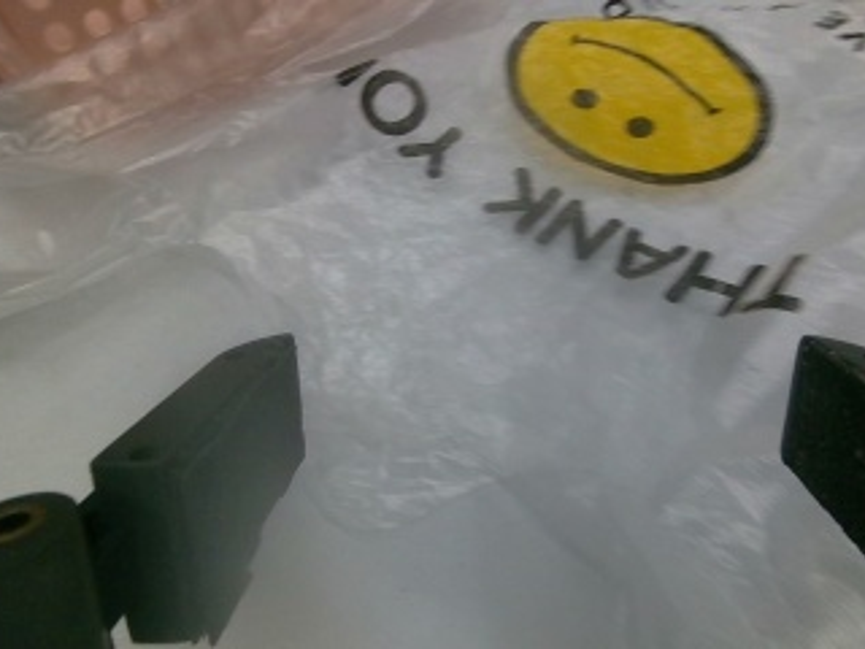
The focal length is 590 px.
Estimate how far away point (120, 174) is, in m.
0.254
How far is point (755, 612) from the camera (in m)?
0.143
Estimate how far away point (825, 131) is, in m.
0.235
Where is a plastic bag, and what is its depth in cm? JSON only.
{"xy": [555, 290], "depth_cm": 20.6}
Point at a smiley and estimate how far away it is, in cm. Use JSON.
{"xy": [639, 93], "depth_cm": 25.5}
